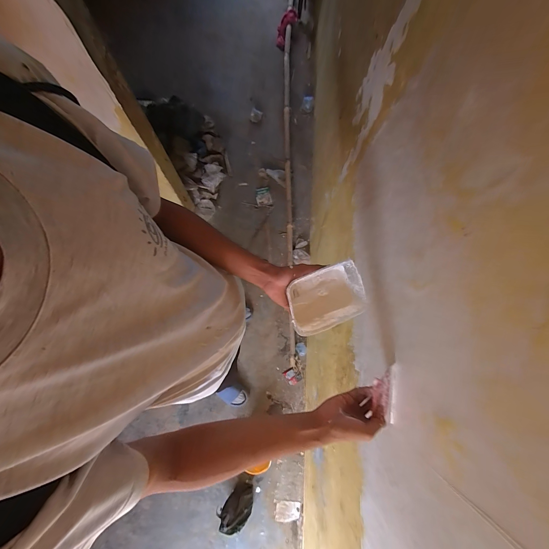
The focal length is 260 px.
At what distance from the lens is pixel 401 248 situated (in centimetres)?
54.6

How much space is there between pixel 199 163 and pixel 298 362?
1.30 metres

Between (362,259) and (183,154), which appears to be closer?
(362,259)

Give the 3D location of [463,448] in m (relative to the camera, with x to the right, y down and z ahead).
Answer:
(0.257, 0.237, 0.354)

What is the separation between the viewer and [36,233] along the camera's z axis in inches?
6.66

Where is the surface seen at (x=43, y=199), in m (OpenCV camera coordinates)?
(-0.159, -0.051, 0.178)

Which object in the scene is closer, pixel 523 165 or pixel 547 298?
pixel 547 298

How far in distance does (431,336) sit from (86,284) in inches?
18.88

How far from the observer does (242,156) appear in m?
1.63

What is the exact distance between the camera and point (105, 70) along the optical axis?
0.66 m

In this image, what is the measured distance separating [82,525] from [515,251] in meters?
0.51

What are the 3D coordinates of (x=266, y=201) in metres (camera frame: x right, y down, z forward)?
(-0.051, -0.445, 1.590)

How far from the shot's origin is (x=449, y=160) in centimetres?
41.5

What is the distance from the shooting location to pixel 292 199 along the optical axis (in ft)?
5.24

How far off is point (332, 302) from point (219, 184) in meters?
1.27

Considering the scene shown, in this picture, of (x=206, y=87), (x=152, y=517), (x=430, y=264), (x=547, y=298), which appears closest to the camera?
(x=547, y=298)

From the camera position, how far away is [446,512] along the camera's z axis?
0.38 meters

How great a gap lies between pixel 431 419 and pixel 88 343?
1.605 ft

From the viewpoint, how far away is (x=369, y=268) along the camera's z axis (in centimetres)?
69.6

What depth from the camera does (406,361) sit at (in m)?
0.50

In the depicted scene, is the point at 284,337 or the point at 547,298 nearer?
the point at 547,298

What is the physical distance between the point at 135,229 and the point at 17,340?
0.438 ft

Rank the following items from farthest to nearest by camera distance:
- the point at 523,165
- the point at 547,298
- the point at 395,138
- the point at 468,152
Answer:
1. the point at 395,138
2. the point at 468,152
3. the point at 523,165
4. the point at 547,298
